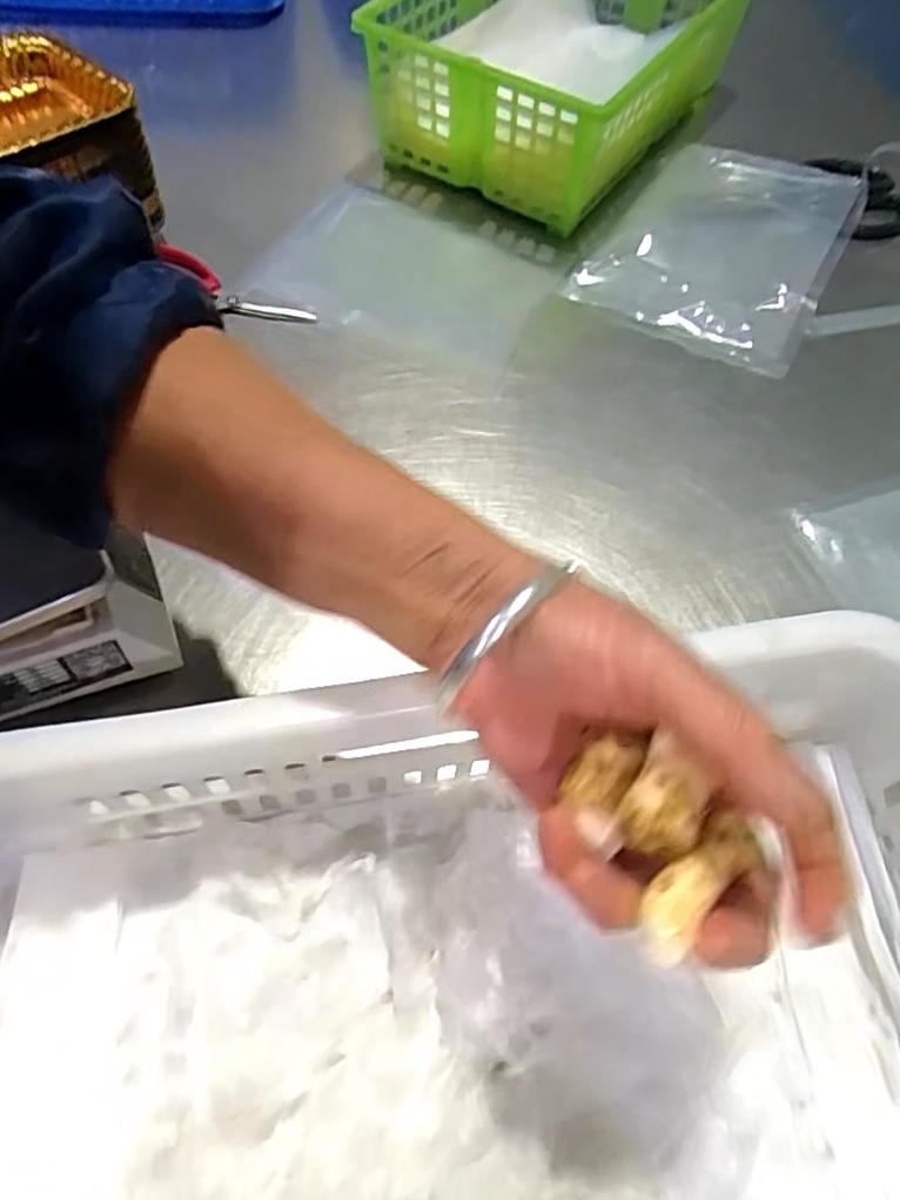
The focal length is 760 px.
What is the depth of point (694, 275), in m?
0.590
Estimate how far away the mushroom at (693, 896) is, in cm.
20.7
